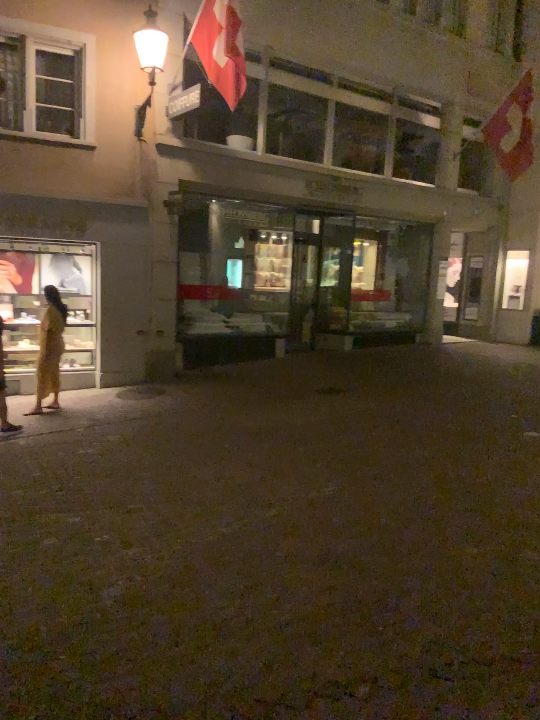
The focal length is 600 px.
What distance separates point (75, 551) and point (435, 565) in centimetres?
212

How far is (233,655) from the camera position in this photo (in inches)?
101

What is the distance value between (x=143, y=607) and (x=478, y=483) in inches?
106

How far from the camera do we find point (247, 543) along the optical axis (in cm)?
366

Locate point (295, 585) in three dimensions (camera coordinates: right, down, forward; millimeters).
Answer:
(138, 1214, 3125)

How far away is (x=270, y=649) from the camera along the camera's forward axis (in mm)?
2590

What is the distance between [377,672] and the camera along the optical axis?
2406mm

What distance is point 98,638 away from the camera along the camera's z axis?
8.97 ft

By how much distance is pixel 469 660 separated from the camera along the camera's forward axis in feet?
8.03

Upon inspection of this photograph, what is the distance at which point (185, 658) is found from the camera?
2557mm

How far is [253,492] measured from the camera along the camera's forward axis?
4559mm

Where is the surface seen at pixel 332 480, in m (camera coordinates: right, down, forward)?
(0.50, 1.02, 4.75)

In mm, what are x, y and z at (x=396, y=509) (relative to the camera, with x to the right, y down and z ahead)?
(874, 1075, 4105)

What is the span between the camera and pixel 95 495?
4609mm

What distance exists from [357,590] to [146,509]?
1.82 metres
